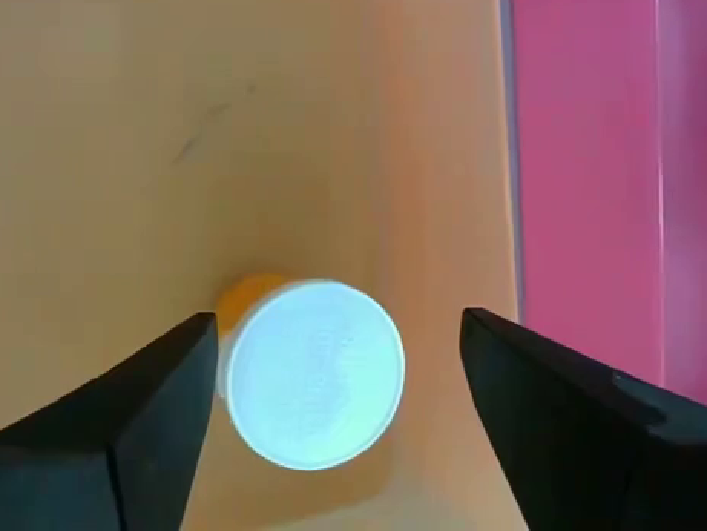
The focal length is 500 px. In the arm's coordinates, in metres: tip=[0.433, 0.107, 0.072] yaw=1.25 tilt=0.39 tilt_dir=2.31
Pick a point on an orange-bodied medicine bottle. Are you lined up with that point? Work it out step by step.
Orange-bodied medicine bottle: at (312, 373)
Spot straight below the gripper: (335, 325)
Offset right in the picture: about -0.005 m
Offset up in the picture: about -0.012 m
Picture right, in the arm's axes = (cos(yaw), sin(yaw)) = (cos(1.25), sin(1.25)) = (0.315, 0.949)
Picture up, in the arm's axes = (-sin(yaw), cos(yaw)) = (-0.949, 0.315)
Move = offset right * picture right + offset up * picture up = -0.005 * (0.315, 0.949) + (-0.012) * (-0.949, 0.315) = (0.010, -0.009) m
New position = tip + move = (0.433, 0.107) + (0.010, -0.009) = (0.443, 0.098) m
Distance to move = sqrt(0.010^2 + (-0.009)^2) = 0.013 m
Lined up (within 0.02 m)? 0.013 < 0.02, so yes
